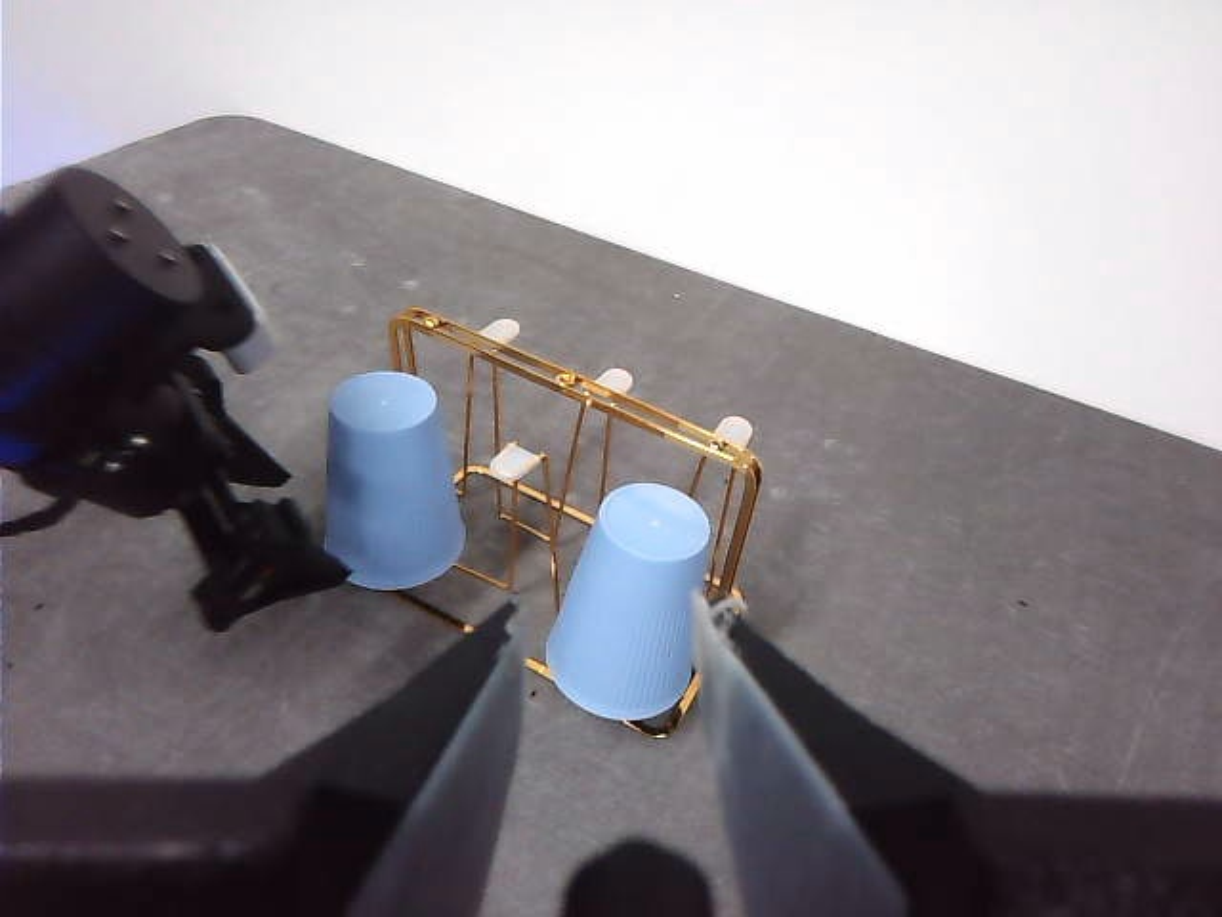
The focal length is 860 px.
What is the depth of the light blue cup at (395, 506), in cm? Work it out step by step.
Physical size ≈ 12.4 cm
Edges: (395, 371), (395, 589)
Size in the image = 589 - 371 = 218 px
Depth = focal length * physical size / size in the image = 860 * 12.4 / 218 = 48.9 cm
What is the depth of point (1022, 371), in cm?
79.1
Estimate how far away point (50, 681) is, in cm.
47.2
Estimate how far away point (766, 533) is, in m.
0.616
